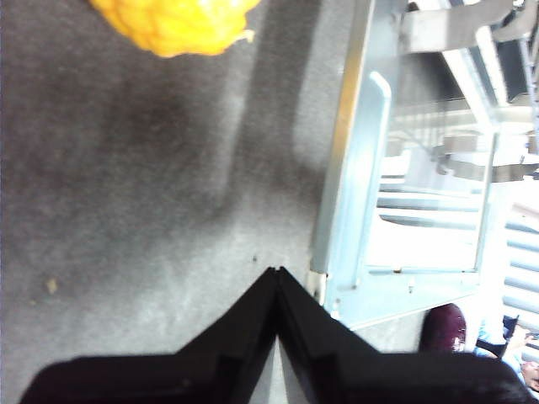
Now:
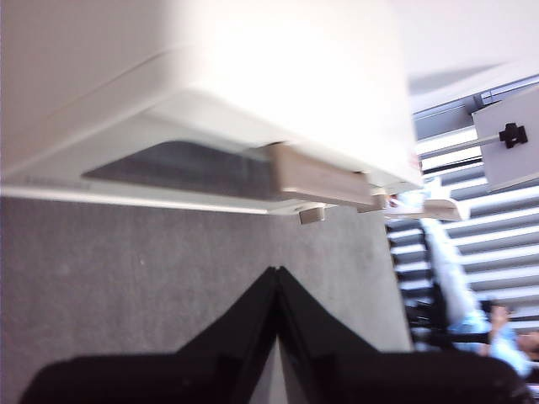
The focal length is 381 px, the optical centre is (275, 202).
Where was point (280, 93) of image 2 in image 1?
out of view
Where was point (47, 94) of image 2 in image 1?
out of view
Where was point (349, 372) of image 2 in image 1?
on the gripper
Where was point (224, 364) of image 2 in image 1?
on the gripper
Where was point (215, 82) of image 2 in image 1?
out of view
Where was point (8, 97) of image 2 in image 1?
out of view
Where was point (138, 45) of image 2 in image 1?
out of view
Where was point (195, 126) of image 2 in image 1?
out of view
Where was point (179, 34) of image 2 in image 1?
out of view
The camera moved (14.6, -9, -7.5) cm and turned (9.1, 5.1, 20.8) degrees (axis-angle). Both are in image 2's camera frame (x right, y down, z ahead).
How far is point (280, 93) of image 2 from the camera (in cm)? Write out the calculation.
Match in image 1: out of view, so can't triangulate
Depth by eye ~ 17.8 cm
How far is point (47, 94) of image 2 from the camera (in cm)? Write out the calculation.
Match in image 1: out of view, so can't triangulate
Depth by eye ~ 16.1 cm
